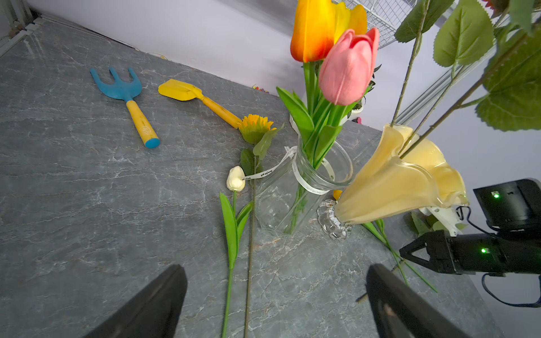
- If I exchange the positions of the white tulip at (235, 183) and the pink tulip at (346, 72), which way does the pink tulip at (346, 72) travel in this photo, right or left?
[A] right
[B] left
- [B]
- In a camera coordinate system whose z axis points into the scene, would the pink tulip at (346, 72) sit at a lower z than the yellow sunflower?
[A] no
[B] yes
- [B]
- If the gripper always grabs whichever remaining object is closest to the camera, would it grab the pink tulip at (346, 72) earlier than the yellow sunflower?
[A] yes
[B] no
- [A]
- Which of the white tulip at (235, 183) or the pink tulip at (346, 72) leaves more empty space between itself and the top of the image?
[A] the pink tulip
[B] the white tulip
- [B]
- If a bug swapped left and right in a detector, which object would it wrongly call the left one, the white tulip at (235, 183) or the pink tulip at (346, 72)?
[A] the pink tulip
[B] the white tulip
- [A]
